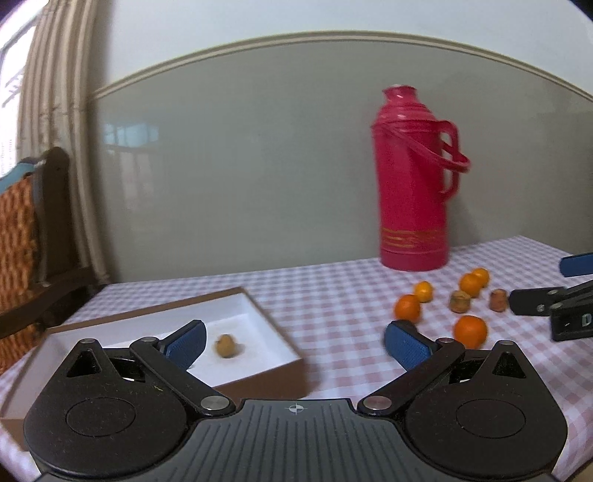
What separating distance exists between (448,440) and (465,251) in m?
0.636

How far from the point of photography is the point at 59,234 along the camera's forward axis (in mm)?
506

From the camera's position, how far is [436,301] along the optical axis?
37.5 centimetres

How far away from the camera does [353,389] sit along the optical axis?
0.237m

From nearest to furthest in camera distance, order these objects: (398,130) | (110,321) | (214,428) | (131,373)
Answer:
1. (214,428)
2. (131,373)
3. (110,321)
4. (398,130)

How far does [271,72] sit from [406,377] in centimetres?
66.6

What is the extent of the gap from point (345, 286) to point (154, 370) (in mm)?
429

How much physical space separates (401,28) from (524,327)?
73.4cm

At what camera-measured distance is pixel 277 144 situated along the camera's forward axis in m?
0.587

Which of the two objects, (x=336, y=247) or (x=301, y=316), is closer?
(x=301, y=316)

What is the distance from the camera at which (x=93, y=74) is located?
534 mm

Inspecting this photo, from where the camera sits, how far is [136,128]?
1.873 ft

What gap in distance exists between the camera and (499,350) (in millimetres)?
76

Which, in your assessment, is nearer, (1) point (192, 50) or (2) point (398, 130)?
(2) point (398, 130)

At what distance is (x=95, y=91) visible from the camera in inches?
20.84

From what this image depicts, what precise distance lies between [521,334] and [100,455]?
1.265 ft

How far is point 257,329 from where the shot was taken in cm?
36.0

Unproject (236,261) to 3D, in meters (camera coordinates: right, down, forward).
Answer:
(-0.144, 0.013, 0.656)

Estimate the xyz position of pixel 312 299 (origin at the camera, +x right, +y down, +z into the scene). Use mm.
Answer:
(27, 70, 446)

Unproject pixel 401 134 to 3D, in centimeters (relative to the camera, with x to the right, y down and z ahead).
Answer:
(18.5, -21.3, 43.0)

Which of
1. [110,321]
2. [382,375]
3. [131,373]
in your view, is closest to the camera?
[131,373]

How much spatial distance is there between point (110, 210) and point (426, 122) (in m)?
0.778

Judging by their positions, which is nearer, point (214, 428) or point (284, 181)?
point (214, 428)
